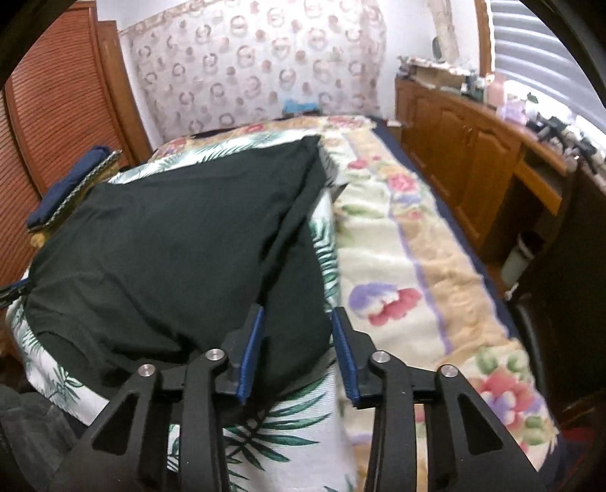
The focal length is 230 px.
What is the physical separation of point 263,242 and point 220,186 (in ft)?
0.40

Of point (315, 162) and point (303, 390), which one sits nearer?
point (303, 390)

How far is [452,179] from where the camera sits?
1151 mm

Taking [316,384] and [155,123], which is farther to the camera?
[155,123]

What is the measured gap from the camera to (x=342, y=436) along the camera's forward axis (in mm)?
93

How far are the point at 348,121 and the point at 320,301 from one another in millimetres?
1383

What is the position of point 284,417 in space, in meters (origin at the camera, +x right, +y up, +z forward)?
(-0.006, -0.088, 0.101)

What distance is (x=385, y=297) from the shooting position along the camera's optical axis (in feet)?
1.43

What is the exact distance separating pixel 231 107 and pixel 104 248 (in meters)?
2.07

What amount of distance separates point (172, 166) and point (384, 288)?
1.591ft

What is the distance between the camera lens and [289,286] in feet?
0.50

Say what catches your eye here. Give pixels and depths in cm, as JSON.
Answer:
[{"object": "brown wooden sideboard", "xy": [473, 159], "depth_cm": 87.7}, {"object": "cream floral blanket", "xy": [416, 265], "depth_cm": 46.9}]

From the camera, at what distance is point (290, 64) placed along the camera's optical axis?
1525mm

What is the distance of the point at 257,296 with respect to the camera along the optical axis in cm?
14.6

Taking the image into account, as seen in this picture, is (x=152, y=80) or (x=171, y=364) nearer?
(x=171, y=364)

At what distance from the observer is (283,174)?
0.24 meters

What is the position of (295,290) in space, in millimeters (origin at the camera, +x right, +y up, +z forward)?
(-1, -25, 150)

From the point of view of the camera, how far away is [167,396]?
0.06 m
